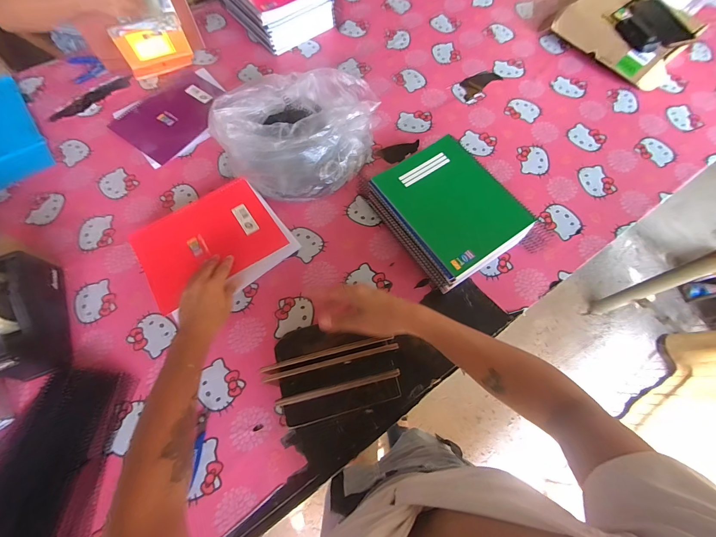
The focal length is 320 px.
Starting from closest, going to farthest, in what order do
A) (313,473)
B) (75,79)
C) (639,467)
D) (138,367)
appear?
(639,467) < (313,473) < (138,367) < (75,79)

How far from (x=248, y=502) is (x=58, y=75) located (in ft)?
3.78

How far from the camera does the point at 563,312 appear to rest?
1.60 m

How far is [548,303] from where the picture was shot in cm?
158.9

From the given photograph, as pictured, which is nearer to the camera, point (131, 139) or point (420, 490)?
point (420, 490)

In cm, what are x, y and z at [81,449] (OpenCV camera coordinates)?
(-45.0, 29.4, 52.7)

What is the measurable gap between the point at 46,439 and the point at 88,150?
0.63m

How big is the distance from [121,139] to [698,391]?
80.04 inches

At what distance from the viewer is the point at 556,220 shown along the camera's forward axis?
0.69 metres

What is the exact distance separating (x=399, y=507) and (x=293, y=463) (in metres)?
0.29

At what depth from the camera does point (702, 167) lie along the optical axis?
75.3 cm

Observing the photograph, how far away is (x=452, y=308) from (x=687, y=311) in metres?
1.86

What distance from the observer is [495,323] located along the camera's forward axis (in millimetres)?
615

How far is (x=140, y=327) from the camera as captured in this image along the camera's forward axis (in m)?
0.61

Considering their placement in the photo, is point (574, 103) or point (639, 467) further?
point (574, 103)

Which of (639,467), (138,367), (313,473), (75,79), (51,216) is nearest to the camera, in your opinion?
(639,467)

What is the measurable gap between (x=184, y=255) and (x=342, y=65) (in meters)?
0.65

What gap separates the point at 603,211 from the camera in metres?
0.71

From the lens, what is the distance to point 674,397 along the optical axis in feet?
4.07

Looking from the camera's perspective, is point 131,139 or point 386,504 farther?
point 131,139

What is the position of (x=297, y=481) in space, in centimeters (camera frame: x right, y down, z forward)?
(-9.7, 33.8, 51.5)

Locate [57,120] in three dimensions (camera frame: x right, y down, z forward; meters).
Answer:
(-0.754, -0.371, 0.811)

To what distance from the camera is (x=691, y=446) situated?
1.01 meters
